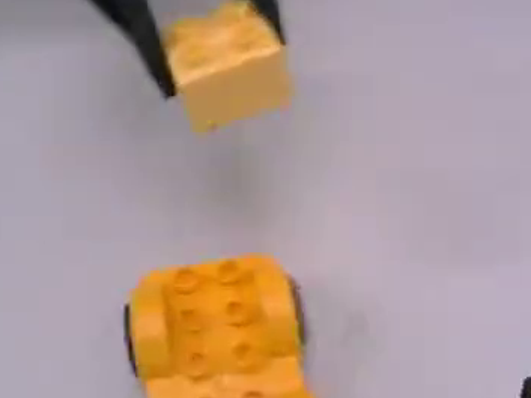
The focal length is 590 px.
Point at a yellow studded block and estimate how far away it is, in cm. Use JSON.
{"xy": [226, 56], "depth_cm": 16.8}
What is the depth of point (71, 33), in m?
0.335
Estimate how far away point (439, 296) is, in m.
0.229
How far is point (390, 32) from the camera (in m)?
0.326
